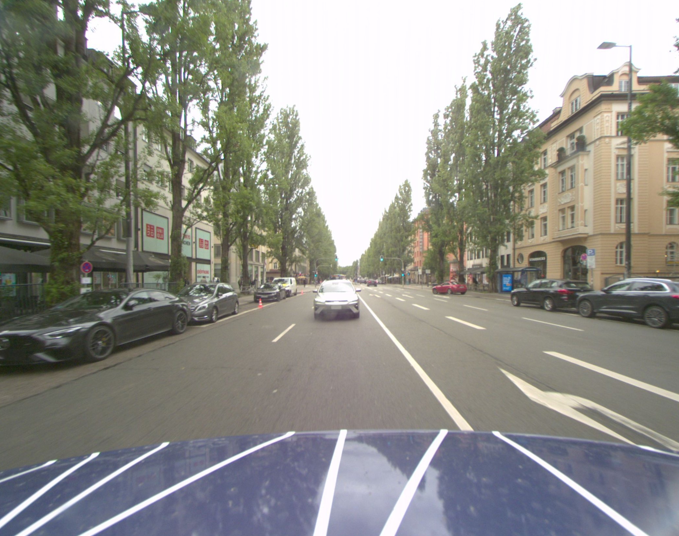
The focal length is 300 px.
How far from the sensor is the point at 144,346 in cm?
798

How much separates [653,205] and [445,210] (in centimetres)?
2248

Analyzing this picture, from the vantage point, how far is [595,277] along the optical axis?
27.3m

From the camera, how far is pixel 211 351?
7112 mm

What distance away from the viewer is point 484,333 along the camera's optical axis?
342 inches

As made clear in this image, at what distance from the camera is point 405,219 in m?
78.5

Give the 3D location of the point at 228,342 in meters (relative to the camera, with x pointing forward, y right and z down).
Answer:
(8.23, -3.09, 2.08)

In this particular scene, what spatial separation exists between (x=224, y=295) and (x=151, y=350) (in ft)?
17.6

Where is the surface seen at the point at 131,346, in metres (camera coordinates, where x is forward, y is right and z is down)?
(6.92, -4.85, 1.83)

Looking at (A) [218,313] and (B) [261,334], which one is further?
(A) [218,313]

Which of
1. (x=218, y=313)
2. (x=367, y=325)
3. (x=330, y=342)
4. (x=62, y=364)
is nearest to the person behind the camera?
(x=62, y=364)

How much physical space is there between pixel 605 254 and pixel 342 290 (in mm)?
27253

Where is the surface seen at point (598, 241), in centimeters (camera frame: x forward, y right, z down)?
(2721, 2399, -241)

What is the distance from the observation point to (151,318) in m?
7.63

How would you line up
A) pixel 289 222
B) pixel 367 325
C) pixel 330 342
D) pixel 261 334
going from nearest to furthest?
1. pixel 330 342
2. pixel 261 334
3. pixel 367 325
4. pixel 289 222

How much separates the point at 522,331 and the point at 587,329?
2.44m

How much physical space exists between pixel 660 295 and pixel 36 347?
1612cm

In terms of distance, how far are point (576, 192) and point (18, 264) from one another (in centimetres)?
3968

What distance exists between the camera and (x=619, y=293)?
10941mm

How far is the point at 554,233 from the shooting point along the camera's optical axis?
33.3 m

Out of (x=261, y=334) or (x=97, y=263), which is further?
(x=97, y=263)

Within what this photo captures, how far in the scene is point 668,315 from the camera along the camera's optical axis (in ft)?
29.7
